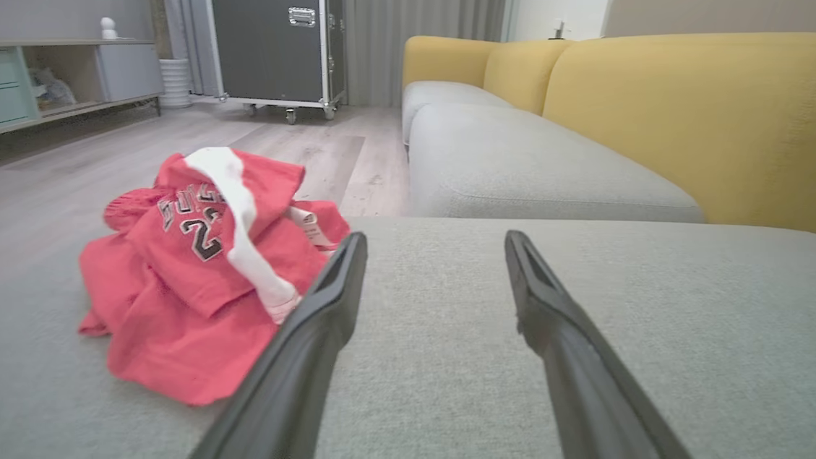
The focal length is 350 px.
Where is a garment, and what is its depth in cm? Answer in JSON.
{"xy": [194, 280], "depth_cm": 21.5}
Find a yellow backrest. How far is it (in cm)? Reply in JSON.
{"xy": [753, 114], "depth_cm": 65.2}
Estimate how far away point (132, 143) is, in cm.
179.2
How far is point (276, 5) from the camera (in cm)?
214.6
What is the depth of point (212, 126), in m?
2.24
